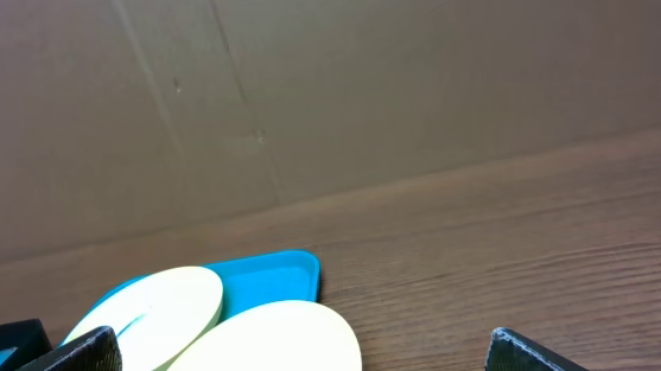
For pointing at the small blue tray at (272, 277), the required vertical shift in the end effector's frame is down.
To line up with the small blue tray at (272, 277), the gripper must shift left.
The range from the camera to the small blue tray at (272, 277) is 18 inches.
